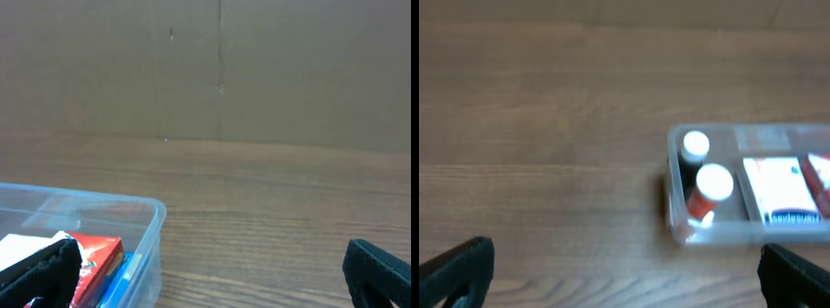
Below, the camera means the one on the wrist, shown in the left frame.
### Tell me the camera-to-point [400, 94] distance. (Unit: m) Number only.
0.532

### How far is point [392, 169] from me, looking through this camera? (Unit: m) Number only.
0.506

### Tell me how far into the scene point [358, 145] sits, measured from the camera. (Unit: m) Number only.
0.593

